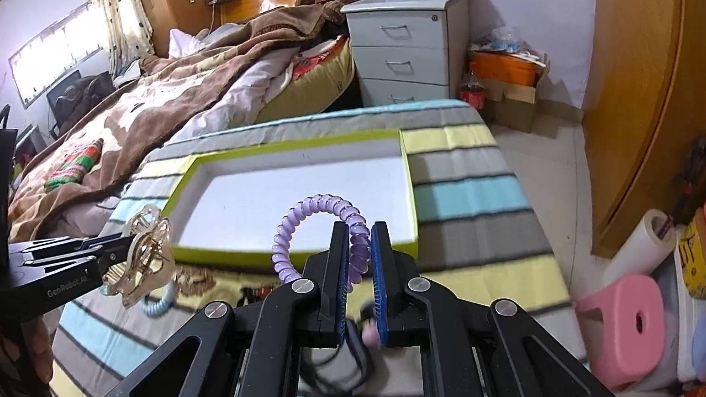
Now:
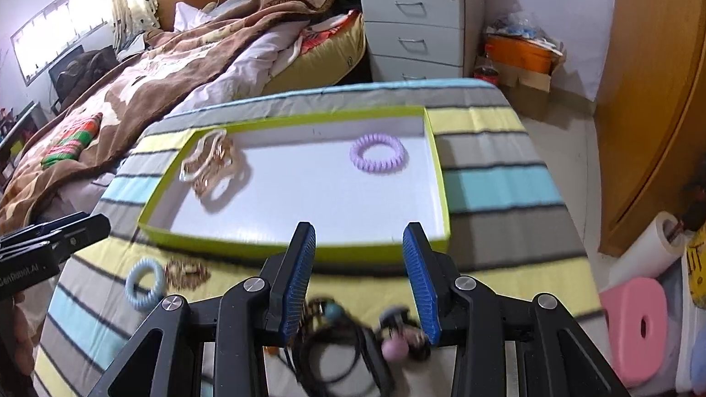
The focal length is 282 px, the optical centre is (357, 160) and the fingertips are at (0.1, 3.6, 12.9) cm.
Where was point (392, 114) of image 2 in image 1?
[373, 137]
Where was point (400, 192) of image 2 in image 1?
[381, 205]
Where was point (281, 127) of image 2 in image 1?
[274, 152]
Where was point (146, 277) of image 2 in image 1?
[157, 287]
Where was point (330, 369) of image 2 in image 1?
[319, 354]
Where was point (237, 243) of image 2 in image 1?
[239, 253]
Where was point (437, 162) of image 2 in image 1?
[409, 178]
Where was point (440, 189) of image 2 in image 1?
[411, 201]
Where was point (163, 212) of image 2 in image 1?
[171, 229]
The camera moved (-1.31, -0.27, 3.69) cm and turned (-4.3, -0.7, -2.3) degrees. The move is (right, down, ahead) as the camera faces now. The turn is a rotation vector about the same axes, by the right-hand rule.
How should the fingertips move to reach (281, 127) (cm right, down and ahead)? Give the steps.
Same point in image 1: (274, 152)
Lens distortion: small
With the camera's turn undone = (274, 152) rotated by (4.3, 0.7, 2.3) degrees = (278, 128)
Disparity in x = 278 - 281 = -3 px, too small to triangulate
Depth ≈ 30.2 cm
Right of the camera ≈ -8.4 cm
Down from the camera ≈ -3.7 cm
Offset = (right, down, depth) - fingertips = (-8.4, -3.7, 30.2) - (0.1, 3.6, 12.9) = (-8.5, -7.3, 17.3) cm
Would the fingertips close on that exact spot? no
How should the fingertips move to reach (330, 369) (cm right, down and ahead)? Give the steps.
Same point in image 1: (319, 354)
Lens distortion: large, but it mostly cancels out here
With the camera's turn undone = (319, 354) rotated by (4.3, 0.7, 2.3) degrees = (317, 323)
Disparity in y = 323 - 369 = -46 px
Pixels from centre = 323 - 160 = 163 px
Depth = (focal length · move down - pixels from centre · move ahead) / disparity = (282 · (-0.27) - 163 · 3.69) / (-46) = (-76.14 - 601.47) / (-46) = -677.61 / (-46) = 14.7 cm
Right of the camera ≈ -1.7 cm
Down from the camera ≈ 13.7 cm
Offset = (right, down, depth) - fingertips = (-1.7, 13.7, 14.7) - (0.1, 3.6, 12.9) = (-1.8, 10.1, 1.8) cm
Would the fingertips close on that exact spot? no
